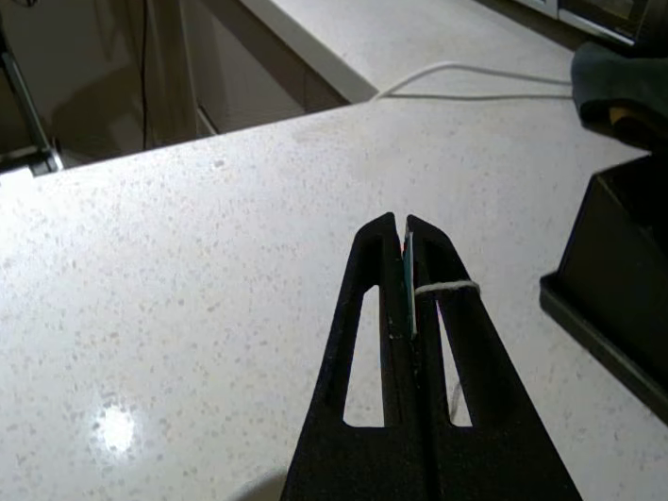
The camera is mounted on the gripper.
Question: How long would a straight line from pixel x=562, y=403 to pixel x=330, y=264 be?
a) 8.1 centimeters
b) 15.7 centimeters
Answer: b) 15.7 centimeters

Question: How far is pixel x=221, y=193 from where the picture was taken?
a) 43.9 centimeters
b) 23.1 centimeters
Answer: a) 43.9 centimeters

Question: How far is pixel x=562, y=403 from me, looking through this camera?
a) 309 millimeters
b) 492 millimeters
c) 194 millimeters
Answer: a) 309 millimeters

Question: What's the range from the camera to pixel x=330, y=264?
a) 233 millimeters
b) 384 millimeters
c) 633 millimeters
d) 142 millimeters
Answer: b) 384 millimeters

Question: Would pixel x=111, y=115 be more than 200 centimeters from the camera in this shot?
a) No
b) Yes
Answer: a) No

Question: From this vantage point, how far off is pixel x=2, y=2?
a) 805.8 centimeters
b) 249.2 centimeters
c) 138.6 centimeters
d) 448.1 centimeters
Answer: c) 138.6 centimeters

